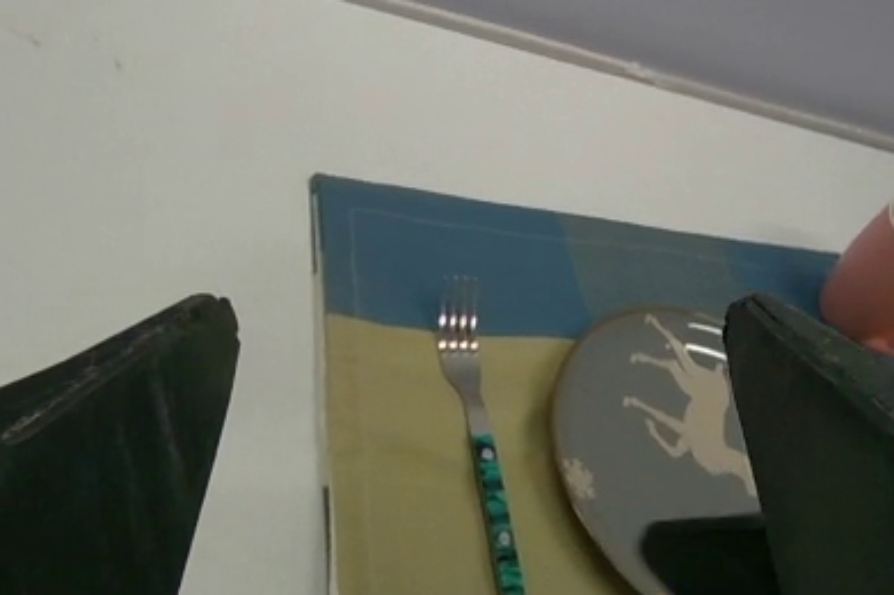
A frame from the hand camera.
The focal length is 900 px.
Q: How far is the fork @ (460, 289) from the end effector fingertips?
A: 41.0 cm
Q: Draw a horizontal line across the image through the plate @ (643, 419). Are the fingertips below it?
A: no
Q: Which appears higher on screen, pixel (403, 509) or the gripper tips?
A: the gripper tips
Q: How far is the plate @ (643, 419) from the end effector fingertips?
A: 41.1 cm
